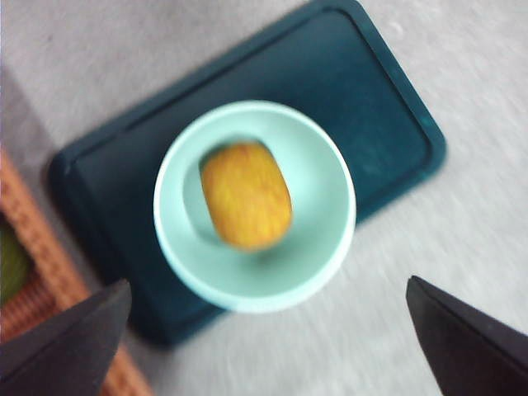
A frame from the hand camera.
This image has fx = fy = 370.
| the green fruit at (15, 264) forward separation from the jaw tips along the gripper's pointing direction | 9.2 cm |
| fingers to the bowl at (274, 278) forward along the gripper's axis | 10.6 cm |
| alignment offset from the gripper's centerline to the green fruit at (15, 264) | left by 15.4 cm; down by 4.5 cm |
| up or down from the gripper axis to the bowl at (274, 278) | down |
